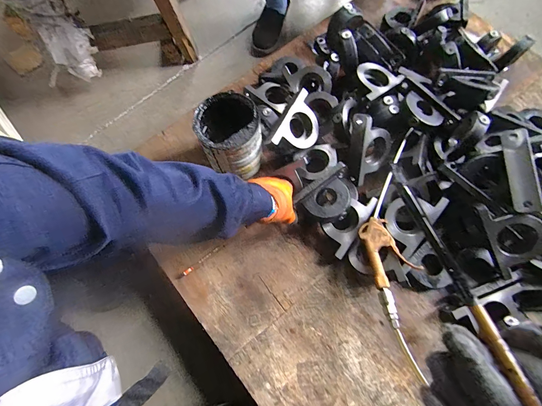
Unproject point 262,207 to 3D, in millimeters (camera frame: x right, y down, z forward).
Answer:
(-13, 7, 439)

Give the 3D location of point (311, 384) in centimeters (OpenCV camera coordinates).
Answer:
(7.7, 33.9, 53.8)

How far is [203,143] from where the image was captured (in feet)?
1.772

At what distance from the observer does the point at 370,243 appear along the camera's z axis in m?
0.571

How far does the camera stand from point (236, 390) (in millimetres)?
704

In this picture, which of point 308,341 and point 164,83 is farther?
point 164,83

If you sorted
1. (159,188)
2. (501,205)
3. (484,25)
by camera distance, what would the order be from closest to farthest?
1. (159,188)
2. (501,205)
3. (484,25)

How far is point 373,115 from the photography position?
0.646 m

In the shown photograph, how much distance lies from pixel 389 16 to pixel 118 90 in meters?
0.843

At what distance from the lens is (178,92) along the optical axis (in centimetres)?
88.2

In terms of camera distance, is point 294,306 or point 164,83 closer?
point 294,306

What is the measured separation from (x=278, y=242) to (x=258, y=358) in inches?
9.04

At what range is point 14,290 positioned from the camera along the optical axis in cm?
20.7

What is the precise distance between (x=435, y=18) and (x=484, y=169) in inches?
15.43

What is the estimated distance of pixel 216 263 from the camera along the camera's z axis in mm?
604

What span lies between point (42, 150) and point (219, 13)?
1.021 metres

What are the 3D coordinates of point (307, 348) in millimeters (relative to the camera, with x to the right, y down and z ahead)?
(71, 281, 553)

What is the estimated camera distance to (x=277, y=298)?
1.933ft

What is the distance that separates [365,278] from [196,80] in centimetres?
73.4

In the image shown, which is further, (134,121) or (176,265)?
(134,121)

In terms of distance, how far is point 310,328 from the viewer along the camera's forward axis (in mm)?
568

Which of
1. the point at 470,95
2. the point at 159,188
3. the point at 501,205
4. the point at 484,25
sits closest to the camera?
the point at 159,188

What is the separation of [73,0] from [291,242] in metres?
1.283
